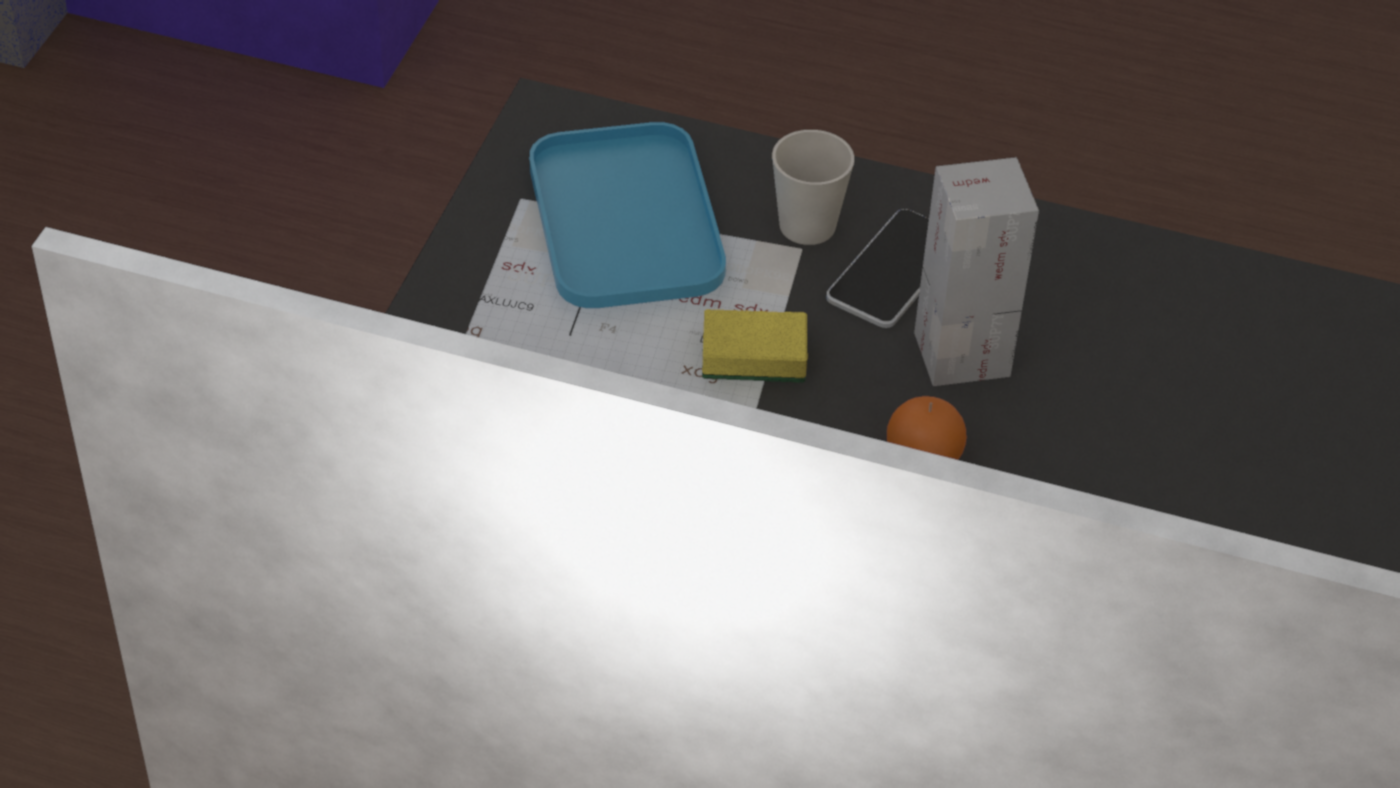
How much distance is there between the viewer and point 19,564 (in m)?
3.101

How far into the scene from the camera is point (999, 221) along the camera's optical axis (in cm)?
232.9

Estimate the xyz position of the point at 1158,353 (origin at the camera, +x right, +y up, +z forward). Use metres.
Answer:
(0.445, 0.039, 2.516)

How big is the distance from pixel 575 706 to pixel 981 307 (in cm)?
65.1

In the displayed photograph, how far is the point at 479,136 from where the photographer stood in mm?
3647

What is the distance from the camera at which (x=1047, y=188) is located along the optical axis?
3.609 m

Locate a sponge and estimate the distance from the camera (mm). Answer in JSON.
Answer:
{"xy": [754, 345], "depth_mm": 2460}

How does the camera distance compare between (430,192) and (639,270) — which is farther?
(430,192)

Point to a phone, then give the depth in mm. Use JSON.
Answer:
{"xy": [885, 272], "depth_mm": 2569}

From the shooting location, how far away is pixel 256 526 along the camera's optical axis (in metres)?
1.928

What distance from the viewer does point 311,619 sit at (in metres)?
1.993

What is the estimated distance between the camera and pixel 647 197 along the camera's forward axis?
263.9 cm

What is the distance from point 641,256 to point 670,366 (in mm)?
150

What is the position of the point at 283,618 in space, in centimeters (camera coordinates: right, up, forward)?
(-32.2, -17.3, 200.4)

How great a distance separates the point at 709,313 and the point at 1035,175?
1250 millimetres

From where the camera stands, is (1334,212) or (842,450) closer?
(842,450)

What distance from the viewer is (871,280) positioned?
2561mm

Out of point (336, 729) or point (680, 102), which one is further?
point (680, 102)

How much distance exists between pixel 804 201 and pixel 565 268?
0.245 metres
